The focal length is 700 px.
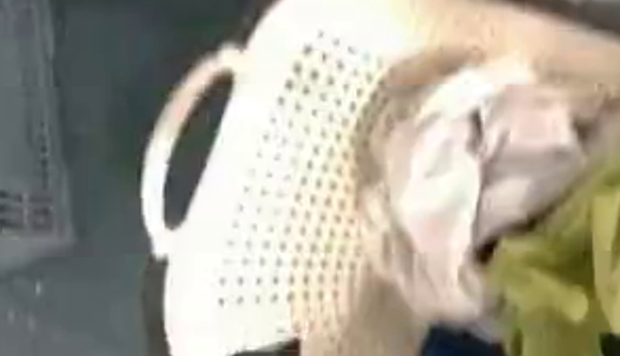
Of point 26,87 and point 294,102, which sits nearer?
point 294,102

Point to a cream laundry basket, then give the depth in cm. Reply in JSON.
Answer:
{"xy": [275, 218], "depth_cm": 46.0}

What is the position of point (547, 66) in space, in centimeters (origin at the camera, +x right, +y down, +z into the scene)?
(13.1, -6.2, 36.9)

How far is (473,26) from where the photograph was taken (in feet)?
1.222

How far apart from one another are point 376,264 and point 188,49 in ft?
1.070

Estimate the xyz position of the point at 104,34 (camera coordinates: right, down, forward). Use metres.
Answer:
(-0.213, -0.152, 0.786)

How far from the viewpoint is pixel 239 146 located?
428mm

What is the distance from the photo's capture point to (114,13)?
0.777m

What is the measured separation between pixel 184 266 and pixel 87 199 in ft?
1.249

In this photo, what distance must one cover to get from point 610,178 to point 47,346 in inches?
26.02

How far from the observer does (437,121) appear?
0.402m

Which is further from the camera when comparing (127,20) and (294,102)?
(127,20)

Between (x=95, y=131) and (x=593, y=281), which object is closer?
(x=593, y=281)

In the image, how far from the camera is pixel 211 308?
441mm

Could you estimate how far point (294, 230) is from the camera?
470mm

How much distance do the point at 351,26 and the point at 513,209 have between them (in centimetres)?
14.5

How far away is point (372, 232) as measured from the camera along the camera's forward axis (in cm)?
48.7

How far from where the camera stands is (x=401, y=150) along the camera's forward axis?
417mm
